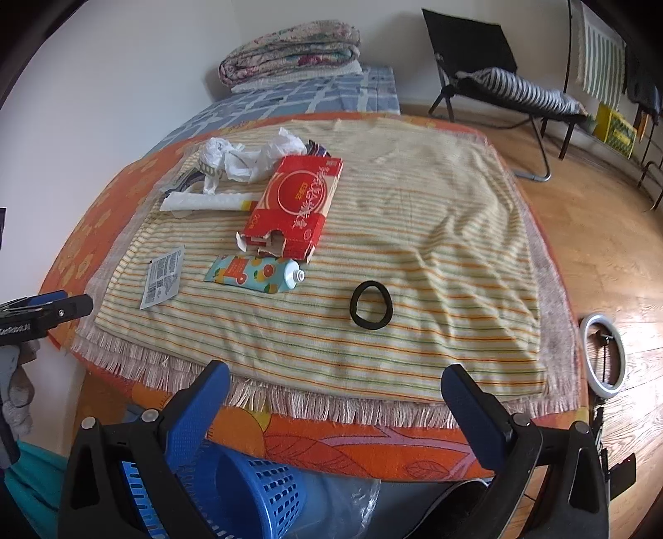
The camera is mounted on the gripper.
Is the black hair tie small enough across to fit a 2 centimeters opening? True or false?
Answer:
False.
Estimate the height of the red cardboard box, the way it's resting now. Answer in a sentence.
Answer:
It stands 3.2 centimeters high.
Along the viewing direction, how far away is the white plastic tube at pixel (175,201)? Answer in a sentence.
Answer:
That's 29.1 centimeters.
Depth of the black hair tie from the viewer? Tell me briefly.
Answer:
Somewhere near 19.4 centimeters.
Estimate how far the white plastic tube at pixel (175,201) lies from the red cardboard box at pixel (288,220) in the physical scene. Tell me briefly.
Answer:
Looks like 18.9 centimeters.
